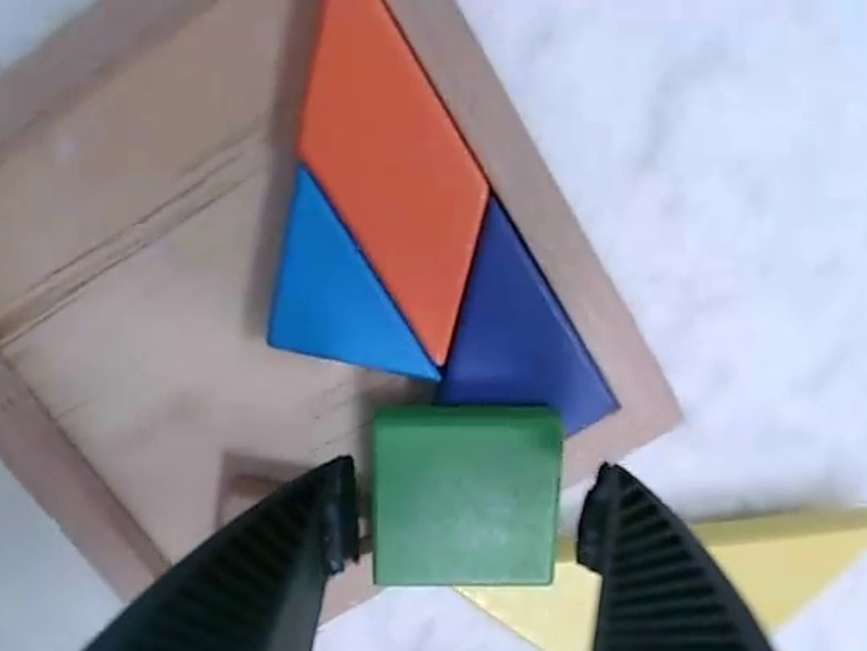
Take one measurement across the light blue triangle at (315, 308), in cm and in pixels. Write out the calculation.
Real span: about 2.3 cm
Edges: (269, 339), (372, 271)
Span in pixels = sqrt((372 - 269)^2 + (339 - 271)^2) = 123 px
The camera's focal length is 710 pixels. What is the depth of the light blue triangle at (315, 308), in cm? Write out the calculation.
Depth = focal length * real span / span in pixels = 710 * 2.3 / 123 = 13.3 cm
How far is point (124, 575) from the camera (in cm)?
15.5
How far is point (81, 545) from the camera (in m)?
0.153
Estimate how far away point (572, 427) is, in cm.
14.1
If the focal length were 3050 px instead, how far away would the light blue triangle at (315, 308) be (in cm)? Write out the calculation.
Depth = focal length * real span / span in pixels = 3050 * 2.3 / 123 = 57.0 cm
